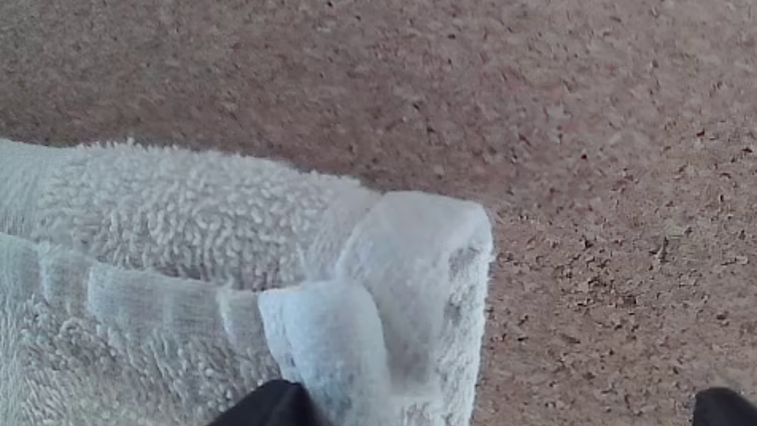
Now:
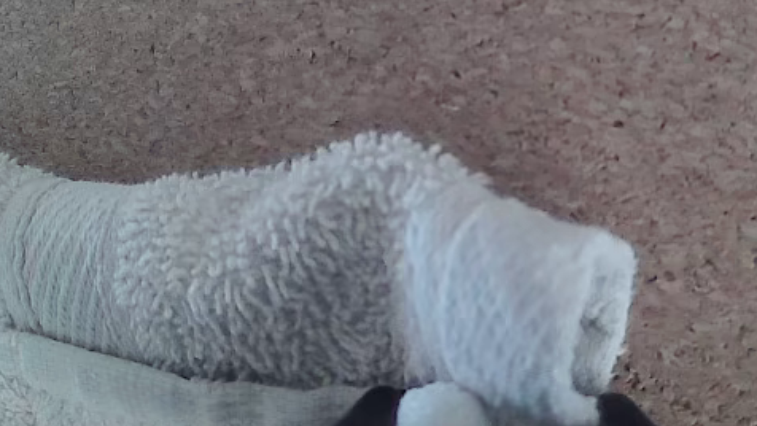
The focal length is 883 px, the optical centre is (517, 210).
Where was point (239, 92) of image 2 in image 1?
[158, 25]
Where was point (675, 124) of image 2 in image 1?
[494, 35]
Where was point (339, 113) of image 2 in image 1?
[238, 38]
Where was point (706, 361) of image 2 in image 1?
[524, 219]
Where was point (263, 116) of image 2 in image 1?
[176, 43]
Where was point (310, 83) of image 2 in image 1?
[216, 15]
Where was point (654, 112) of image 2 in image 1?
[479, 26]
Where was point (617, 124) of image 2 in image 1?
[450, 37]
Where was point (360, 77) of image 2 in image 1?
[255, 9]
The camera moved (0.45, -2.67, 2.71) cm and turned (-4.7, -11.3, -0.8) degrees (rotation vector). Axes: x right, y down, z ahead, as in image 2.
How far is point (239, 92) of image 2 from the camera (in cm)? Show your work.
In image 1: (158, 25)
Lens distortion: too large to triangulate
Depth by eye ≈ 11.0 cm
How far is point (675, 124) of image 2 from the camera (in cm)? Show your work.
In image 1: (494, 35)
Lens distortion: small
Corrected for the turn = (494, 35) rotated by (4.7, 11.3, 0.8) degrees = (674, -44)
Shift in y = -44 - 124 = -168 px
Pixels from centre = -44 - 210 = -254 px
Depth = (focal length × move down - pixels from centre × move ahead) / shift = (883 × (-2.67) - (-254) × 2.71) / (-168) = (-2357.61 - (-688.34)) / (-168) = -1669.27 / (-168) = 9.9 cm
